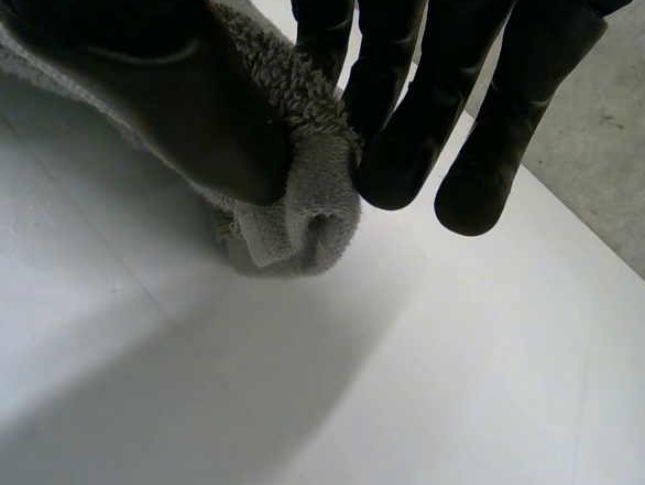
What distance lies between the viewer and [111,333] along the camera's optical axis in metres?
0.156

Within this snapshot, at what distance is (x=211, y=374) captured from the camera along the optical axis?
16.7 cm

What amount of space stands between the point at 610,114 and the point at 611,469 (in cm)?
42.1

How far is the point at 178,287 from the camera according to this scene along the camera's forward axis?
0.181 m

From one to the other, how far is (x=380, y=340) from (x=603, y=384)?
0.734 ft

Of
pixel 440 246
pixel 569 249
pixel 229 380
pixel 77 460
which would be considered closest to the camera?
pixel 77 460

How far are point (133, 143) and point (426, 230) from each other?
20.3 cm

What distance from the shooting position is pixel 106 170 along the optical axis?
19.5 cm

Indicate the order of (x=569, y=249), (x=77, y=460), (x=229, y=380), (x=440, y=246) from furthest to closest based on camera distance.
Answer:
(x=569, y=249), (x=440, y=246), (x=229, y=380), (x=77, y=460)

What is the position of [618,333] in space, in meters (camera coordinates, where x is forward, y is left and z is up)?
(0.406, -0.282, -0.087)

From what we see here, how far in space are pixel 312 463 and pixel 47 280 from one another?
118 millimetres

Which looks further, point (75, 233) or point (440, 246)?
point (440, 246)

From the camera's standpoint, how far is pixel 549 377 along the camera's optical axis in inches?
11.55

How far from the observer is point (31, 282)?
0.497 feet

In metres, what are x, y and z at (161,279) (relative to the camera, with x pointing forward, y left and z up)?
(0.178, 0.066, -0.015)

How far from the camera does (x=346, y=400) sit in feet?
0.633

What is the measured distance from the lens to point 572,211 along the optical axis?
57.5 centimetres

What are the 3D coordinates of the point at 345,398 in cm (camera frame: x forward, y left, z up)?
(19.3, -1.0, -6.9)

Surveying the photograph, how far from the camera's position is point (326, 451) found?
173 mm

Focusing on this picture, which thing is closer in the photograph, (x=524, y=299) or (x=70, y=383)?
(x=70, y=383)

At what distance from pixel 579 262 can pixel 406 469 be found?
37.5 centimetres

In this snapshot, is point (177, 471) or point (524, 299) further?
point (524, 299)

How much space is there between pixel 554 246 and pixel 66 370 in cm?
45.2
